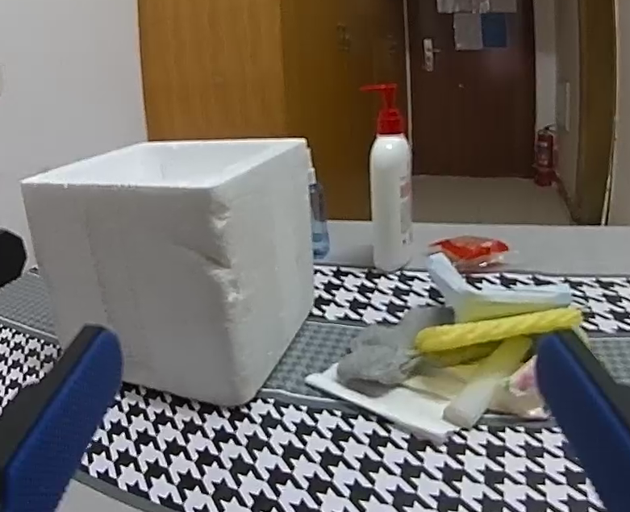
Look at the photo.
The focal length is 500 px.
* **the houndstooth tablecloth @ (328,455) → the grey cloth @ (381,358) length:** 8.8 centimeters
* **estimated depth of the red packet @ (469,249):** 52.3 centimeters
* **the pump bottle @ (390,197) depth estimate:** 50.9 centimeters
